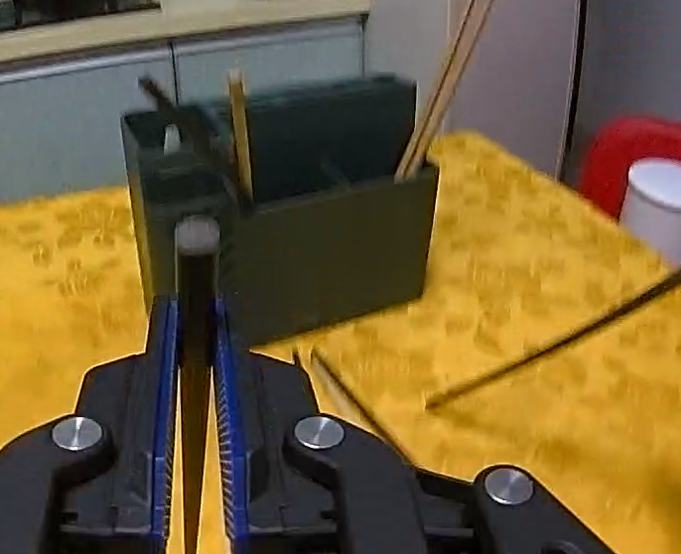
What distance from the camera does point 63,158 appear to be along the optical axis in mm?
989

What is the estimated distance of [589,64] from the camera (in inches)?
88.84

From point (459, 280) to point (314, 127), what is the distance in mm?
190

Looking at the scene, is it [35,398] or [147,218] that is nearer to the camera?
[147,218]

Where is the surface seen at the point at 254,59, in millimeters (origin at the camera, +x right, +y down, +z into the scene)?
(-149, -395, 1058)

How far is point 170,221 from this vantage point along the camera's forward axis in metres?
0.348

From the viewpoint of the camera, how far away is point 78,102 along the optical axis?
37.40 inches

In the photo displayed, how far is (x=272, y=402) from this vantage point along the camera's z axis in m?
0.095

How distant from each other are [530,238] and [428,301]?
0.147m

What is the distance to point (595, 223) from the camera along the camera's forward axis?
591 millimetres

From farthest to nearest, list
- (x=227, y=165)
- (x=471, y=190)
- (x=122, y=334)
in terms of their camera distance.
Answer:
1. (x=471, y=190)
2. (x=122, y=334)
3. (x=227, y=165)

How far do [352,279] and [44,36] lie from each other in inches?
29.84

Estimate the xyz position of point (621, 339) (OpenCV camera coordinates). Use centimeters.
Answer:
(22.5, 5.6, 45.0)

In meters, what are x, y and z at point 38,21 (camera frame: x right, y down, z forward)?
(-0.530, -0.452, 0.924)

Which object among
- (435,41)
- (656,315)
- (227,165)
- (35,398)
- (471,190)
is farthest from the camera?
(435,41)

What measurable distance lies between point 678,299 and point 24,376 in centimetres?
53.2

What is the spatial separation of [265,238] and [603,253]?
34.2 centimetres

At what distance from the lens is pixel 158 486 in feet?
0.246

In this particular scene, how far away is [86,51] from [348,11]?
0.498 metres

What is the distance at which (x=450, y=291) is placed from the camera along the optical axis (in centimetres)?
50.0

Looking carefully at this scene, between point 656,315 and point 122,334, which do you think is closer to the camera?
point 122,334

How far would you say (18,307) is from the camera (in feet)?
1.461

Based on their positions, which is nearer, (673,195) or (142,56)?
(673,195)
